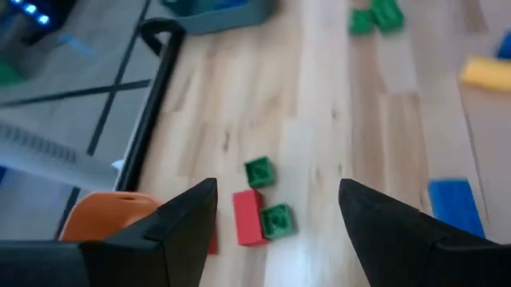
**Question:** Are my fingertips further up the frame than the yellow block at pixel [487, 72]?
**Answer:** No.

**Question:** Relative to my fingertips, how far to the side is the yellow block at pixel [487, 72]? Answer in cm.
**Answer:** Something like 24.2 cm to the right.

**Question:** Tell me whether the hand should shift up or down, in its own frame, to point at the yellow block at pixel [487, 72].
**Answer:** Move the gripper up.

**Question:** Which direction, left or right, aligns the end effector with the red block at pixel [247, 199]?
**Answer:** Looks like left.

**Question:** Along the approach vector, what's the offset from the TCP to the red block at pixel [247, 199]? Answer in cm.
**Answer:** 16.9 cm more.

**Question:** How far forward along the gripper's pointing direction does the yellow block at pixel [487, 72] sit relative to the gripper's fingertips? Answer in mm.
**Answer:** Still 197 mm.

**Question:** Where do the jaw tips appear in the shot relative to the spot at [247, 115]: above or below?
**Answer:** The jaw tips appear below the spot at [247, 115] in the shot.

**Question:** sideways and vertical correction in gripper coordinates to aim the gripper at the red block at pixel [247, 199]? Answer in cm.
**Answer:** Shift 2.2 cm to the left and 10.8 cm down.

